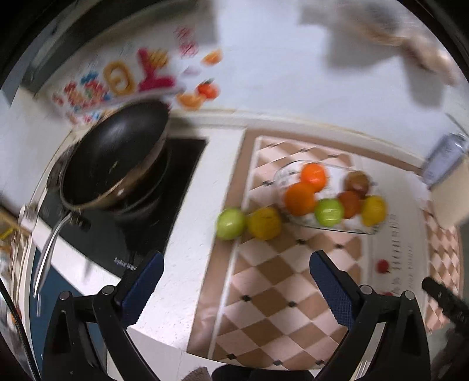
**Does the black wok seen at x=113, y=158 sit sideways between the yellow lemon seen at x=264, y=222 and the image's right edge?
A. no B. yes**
A. no

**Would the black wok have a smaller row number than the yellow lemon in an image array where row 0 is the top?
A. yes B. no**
A. yes

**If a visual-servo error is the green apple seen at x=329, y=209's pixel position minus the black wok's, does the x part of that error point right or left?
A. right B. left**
A. right

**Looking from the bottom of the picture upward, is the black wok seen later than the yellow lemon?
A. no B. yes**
B. yes

